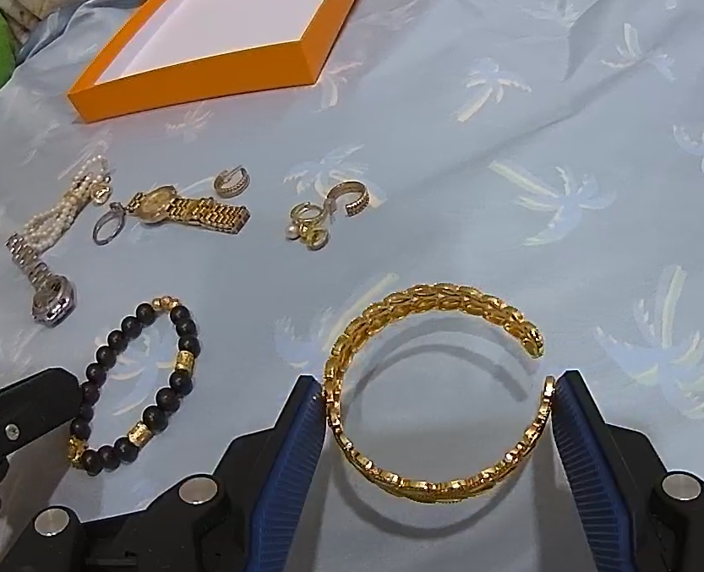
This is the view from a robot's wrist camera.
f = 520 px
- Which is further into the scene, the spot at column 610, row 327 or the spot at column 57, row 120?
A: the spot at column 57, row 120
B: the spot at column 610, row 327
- A
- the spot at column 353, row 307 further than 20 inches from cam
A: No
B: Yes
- A
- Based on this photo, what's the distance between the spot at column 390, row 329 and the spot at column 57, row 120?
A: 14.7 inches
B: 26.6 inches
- A
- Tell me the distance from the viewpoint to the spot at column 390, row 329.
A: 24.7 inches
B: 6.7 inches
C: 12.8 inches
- B
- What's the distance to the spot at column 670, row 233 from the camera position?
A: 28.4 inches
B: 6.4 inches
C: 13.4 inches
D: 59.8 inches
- B
